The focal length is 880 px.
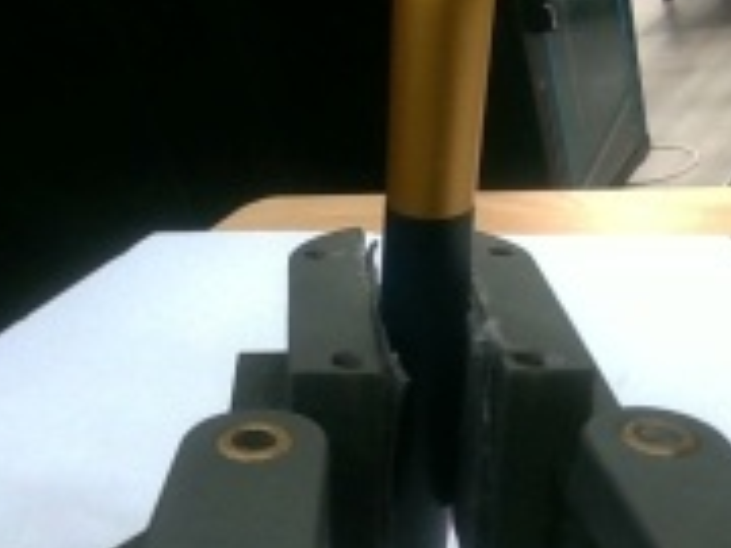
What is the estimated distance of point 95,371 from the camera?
46.6cm

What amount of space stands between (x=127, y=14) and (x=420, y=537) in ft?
4.692

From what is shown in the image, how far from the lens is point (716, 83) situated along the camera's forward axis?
8.798 ft

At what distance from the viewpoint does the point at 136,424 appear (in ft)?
1.325

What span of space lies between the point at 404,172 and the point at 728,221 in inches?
16.06

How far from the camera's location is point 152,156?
57.78 inches

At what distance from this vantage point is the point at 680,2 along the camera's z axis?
3.746m

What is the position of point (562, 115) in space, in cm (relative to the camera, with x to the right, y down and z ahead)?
(36.3, -29.1, 167.0)

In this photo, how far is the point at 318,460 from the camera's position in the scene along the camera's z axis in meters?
0.072

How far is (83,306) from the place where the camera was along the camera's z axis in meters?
0.552

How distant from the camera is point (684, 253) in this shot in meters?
0.408

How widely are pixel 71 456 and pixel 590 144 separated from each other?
5.211ft

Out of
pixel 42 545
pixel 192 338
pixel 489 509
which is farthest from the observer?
pixel 192 338

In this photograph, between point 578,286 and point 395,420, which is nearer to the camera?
point 395,420

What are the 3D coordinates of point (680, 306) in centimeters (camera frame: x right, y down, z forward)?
(13.0, 1.4, 36.9)

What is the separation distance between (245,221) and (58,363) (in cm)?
21.2

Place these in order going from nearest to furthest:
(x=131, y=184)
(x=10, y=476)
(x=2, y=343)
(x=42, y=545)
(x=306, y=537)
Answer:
(x=306, y=537), (x=42, y=545), (x=10, y=476), (x=2, y=343), (x=131, y=184)

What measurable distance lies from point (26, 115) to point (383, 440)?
1.329 meters

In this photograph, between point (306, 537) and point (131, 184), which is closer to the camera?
point (306, 537)

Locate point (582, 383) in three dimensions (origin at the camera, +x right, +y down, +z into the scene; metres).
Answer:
(0.020, 0.010, 0.082)

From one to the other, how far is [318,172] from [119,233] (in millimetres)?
381

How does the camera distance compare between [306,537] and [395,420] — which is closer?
[306,537]

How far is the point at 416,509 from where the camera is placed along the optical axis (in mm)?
99
